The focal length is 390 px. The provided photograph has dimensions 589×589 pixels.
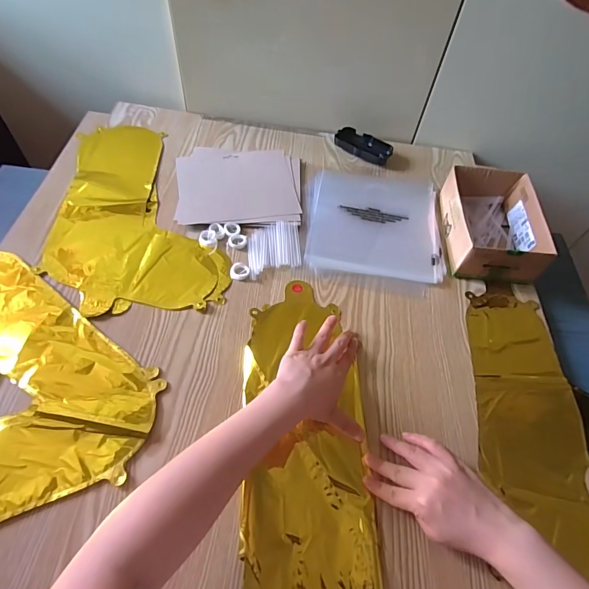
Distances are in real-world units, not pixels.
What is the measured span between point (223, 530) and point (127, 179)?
55.9cm

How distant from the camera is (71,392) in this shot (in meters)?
0.46

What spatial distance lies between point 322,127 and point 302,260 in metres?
0.36

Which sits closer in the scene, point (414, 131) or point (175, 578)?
point (175, 578)

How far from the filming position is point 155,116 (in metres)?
0.78

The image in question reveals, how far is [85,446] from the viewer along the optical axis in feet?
1.41

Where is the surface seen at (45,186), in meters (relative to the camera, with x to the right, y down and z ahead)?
(-0.414, -0.180, 0.653)

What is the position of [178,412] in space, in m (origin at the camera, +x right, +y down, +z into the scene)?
(-0.136, 0.138, 0.458)

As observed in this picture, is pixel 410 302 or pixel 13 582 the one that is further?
pixel 410 302

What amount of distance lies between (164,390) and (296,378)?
0.17 meters

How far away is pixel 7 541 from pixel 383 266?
0.55m

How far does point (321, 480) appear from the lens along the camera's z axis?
426 mm

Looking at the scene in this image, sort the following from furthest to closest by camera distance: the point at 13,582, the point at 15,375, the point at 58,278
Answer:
the point at 58,278, the point at 15,375, the point at 13,582

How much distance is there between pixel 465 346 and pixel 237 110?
614 millimetres

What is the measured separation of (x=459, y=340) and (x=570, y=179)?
1.851 feet

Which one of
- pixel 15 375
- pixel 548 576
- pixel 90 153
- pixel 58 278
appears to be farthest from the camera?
pixel 90 153

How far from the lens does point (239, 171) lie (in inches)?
27.30

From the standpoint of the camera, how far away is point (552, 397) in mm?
507

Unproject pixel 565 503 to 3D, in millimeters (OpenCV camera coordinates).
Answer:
(299, 231, 433)

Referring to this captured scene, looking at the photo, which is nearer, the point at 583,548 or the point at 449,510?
the point at 449,510

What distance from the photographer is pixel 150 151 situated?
71.8cm

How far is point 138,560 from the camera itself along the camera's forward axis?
27.5cm

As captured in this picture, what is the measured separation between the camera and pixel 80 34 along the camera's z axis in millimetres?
730
